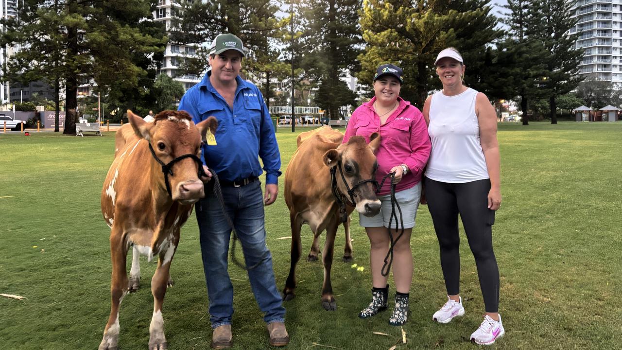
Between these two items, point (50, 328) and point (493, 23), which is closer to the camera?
point (50, 328)

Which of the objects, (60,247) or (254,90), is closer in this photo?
(254,90)

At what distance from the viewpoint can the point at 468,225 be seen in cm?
355

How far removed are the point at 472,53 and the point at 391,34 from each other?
22.9 feet

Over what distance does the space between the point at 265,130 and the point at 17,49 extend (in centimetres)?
3458

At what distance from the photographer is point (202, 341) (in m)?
3.54

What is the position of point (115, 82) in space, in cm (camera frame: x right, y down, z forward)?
(-1343, -636, 2997)

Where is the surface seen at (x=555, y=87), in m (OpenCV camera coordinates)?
(27.74, -9.89, 49.47)

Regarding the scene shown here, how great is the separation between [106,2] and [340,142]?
92.7 feet

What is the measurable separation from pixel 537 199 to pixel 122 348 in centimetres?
784

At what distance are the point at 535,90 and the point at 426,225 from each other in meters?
42.8

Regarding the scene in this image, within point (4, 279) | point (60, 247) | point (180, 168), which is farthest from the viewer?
point (60, 247)

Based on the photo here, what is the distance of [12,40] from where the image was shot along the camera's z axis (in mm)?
25984

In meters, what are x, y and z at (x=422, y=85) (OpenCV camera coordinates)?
(9.43, -7.62, 37.06)

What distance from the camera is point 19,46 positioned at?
31703 millimetres

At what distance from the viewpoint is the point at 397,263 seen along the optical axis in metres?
3.90

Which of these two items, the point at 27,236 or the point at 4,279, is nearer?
the point at 4,279

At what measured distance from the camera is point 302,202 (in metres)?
4.60

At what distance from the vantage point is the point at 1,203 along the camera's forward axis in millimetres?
8211

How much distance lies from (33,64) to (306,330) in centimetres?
3126

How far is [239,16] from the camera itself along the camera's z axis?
3994 cm

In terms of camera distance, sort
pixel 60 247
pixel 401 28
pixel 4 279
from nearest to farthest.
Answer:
pixel 4 279, pixel 60 247, pixel 401 28

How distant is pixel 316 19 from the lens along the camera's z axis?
4672cm
